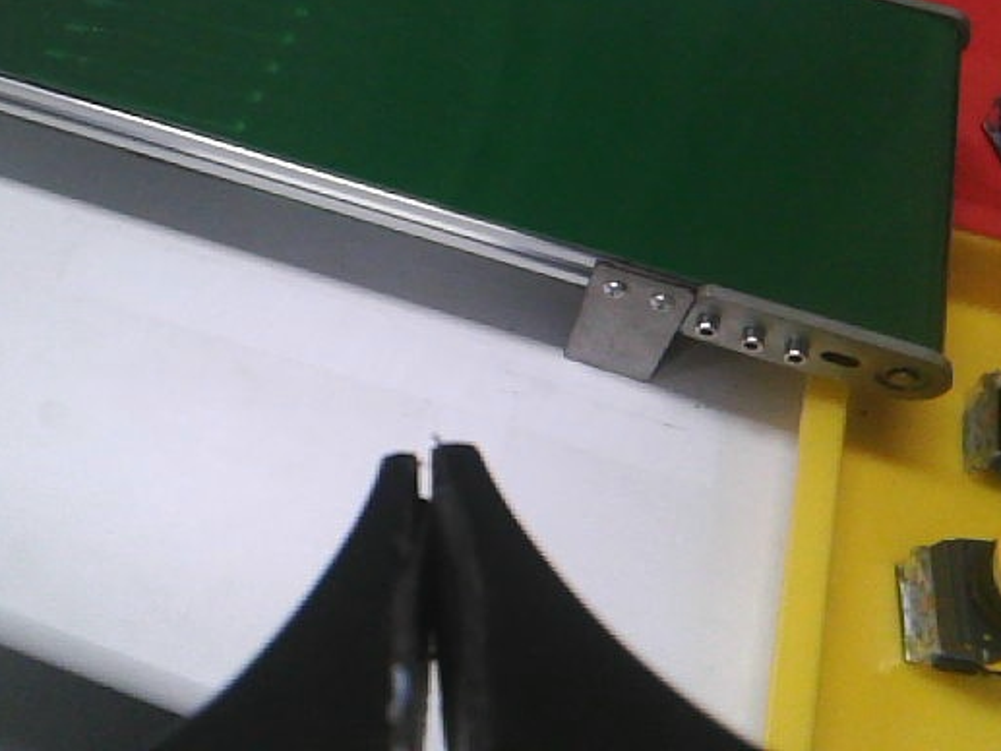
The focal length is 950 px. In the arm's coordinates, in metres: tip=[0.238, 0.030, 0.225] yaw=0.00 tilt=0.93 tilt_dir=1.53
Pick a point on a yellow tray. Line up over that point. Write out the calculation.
Yellow tray: pixel (885, 488)
Where the gripper would land: (413, 746)
Error right in the image ≈ 0.170 m
Error up in the image ≈ 0.081 m
Image right, in the arm's axes = (cos(yaw), sin(yaw)) = (cos(0.00), sin(0.00)) = (1.000, 0.000)
Image up, in the arm's axes = (-sin(yaw), cos(yaw)) = (0.000, 1.000)
Move = error right × image right + error up × image up = 0.170 × (1.000, 0.000) + 0.081 × (0.000, 1.000) = (0.170, 0.081) m
Target = tip + move = (0.238, 0.030) + (0.170, 0.081) = (0.408, 0.111) m
Length of the move = √(0.170² + 0.081²) = 0.188 m
Lined up to begin with (within 0.02 m)? 0.188 ≥ 0.02, so no
